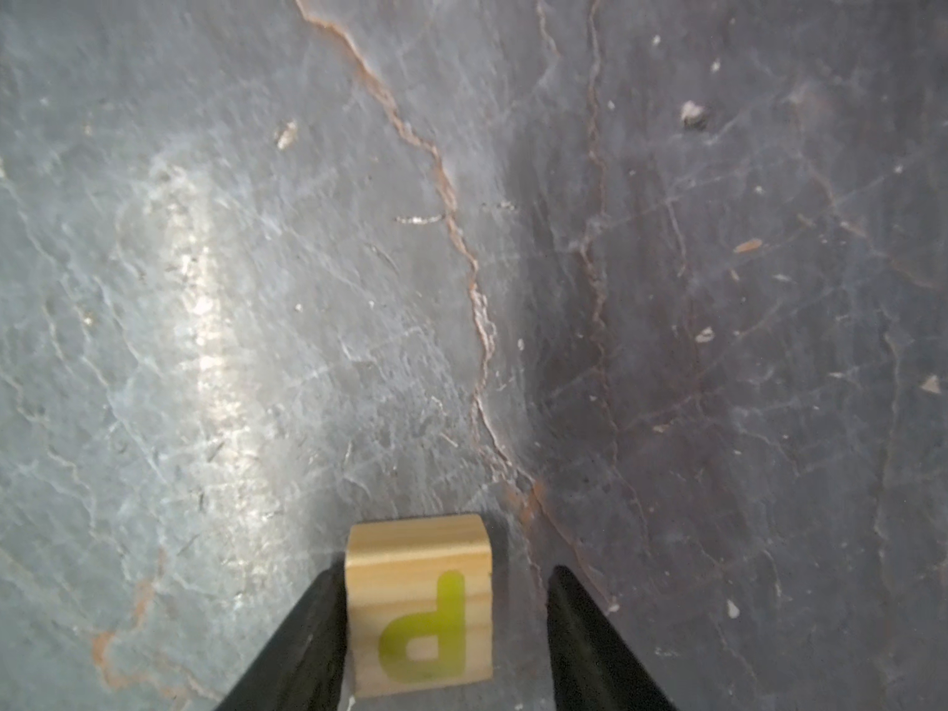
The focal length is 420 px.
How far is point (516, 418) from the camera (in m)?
0.098
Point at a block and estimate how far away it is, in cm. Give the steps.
Position in the image: (417, 566)
Endpoints: (348, 611), (491, 599)
Apparent size = sqrt((491 - 348)^2 + (611 - 599)^2) = 144 px
Physical size: about 3.1 cm
Distance from the camera = focal length * physical size / apparent size = 420 * 3.1 / 144 = 9.0 cm
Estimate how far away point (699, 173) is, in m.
0.095
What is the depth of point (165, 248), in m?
0.085
